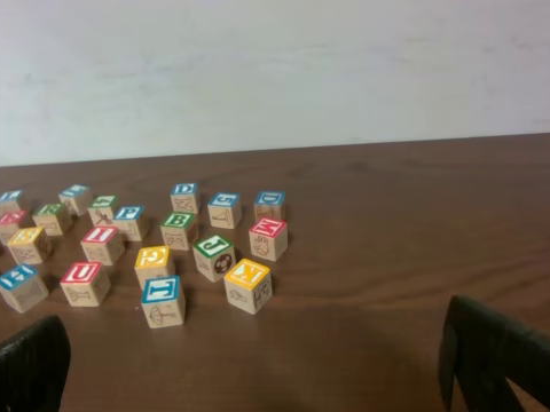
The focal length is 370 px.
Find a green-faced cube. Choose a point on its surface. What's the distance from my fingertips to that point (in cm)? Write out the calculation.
Where the fingertips would meet: pixel (244, 340), depth ≈ 9.5 cm
Green-faced cube: pixel (214, 251), depth ≈ 35.3 cm
Forward = object depth − fingertip depth = 35.3 − 9.5 = 25.8 cm
Right of the fingertips ≈ -2.8 cm
Down from the fingertips ≈ 1.0 cm
Straight-line distance = √(forward² + right² + down²) = √(25.8² + (-2.8)² + 1.0²) = 26.0 cm
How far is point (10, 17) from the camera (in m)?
0.551
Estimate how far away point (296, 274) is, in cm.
35.9
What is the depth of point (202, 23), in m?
0.532
